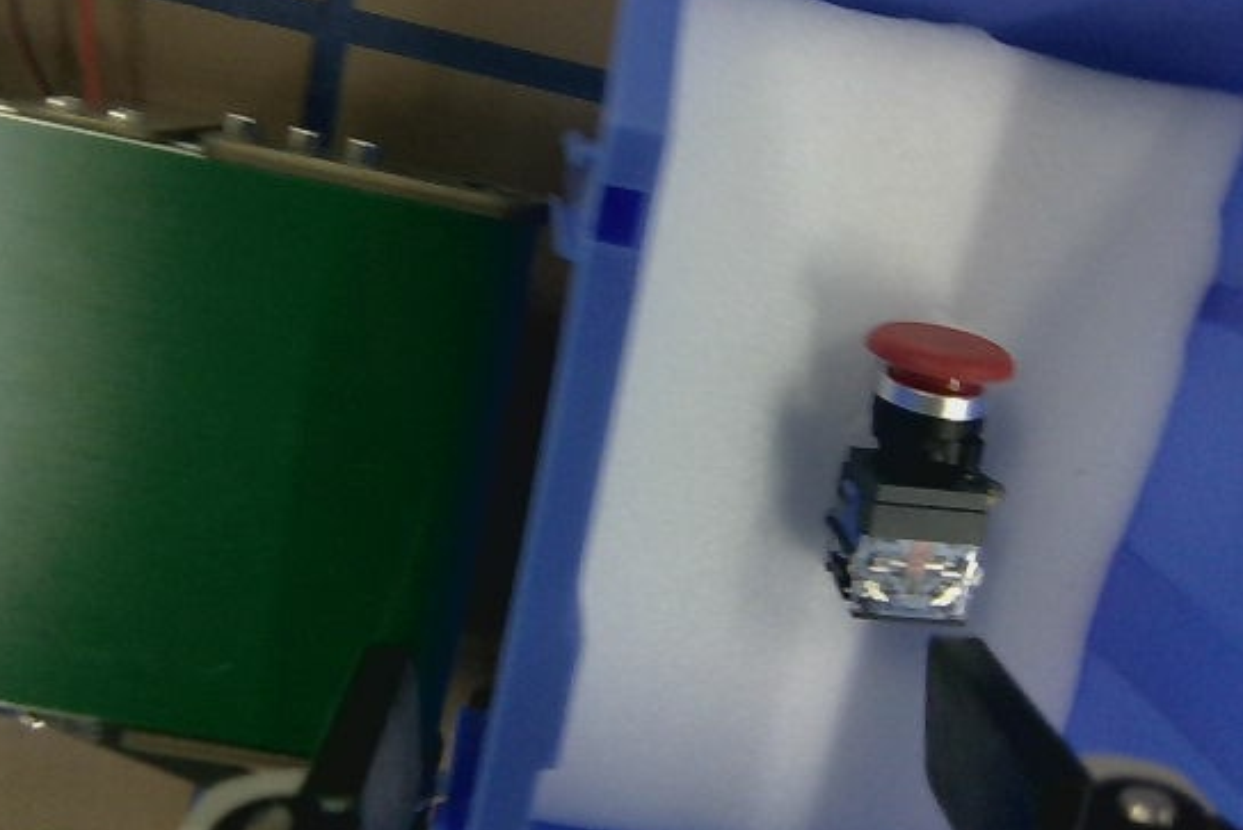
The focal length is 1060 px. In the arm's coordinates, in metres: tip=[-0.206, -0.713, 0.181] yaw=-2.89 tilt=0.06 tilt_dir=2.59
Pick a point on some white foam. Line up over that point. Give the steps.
White foam: at (871, 168)
Spot straight below the gripper: (610, 424)
Gap right in the image ≈ 0.077 m
Gap up in the image ≈ 0.075 m
Image right, in the arm's axes = (cos(yaw), sin(yaw)) = (cos(-2.89), sin(-2.89)) = (-0.969, -0.249)
Image up, in the arm's axes = (-sin(yaw), cos(yaw)) = (0.249, -0.969)
Move = gap right × image right + gap up × image up = 0.077 × (-0.969, -0.249) + 0.075 × (0.249, -0.969) = (-0.056, -0.092) m
New position = tip + move = (-0.206, -0.713) + (-0.056, -0.092) = (-0.262, -0.805) m
Distance to move = √((-0.056)² + (-0.092)²) = 0.108 m
Lined up before moving (within 0.02 m)? 0.108 ≥ 0.02, so no
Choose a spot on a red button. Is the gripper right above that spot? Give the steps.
Red button: at (933, 357)
Spot straight below the gripper: (610, 424)
Gap right in the image ≈ 0.085 m
Gap up in the image ≈ 0.025 m
Image right, in the arm's axes = (cos(yaw), sin(yaw)) = (cos(-2.89), sin(-2.89)) = (-0.969, -0.249)
Image up, in the arm's axes = (-sin(yaw), cos(yaw)) = (0.249, -0.969)
Move = gap right × image right + gap up × image up = 0.085 × (-0.969, -0.249) + 0.025 × (0.249, -0.969) = (-0.076, -0.045) m
New position = tip + move = (-0.206, -0.713) + (-0.076, -0.045) = (-0.282, -0.758) m
Distance to move = √((-0.076)² + (-0.045)²) = 0.088 m
Lined up (within 0.02 m)? 0.088 ≥ 0.02, so no
